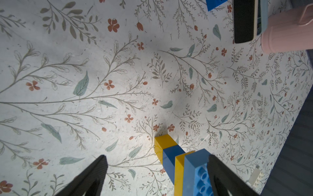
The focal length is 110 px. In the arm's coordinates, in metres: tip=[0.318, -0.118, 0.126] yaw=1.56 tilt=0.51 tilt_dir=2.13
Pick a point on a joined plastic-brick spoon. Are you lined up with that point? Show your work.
Joined plastic-brick spoon: pixel (171, 158)
Spot straight below the gripper: (129, 116)
Gap right in the picture ≈ 0.050 m
Gap up in the picture ≈ -0.053 m
Picture right, in the arm's axes = (cos(yaw), sin(yaw)) = (cos(1.56), sin(1.56)) = (0.011, 1.000)
Picture up, in the arm's axes = (-sin(yaw), cos(yaw)) = (-1.000, 0.011)
Move = gap right × picture right + gap up × picture up = 0.050 × (0.011, 1.000) + (-0.053) × (-1.000, 0.011) = (0.054, 0.049) m
New position = tip + move = (0.318, -0.118) + (0.054, 0.049) = (0.372, -0.069) m
Length of the move = √(0.054² + 0.049²) = 0.073 m
Lined up (within 0.02 m)? 0.073 ≥ 0.02, so no
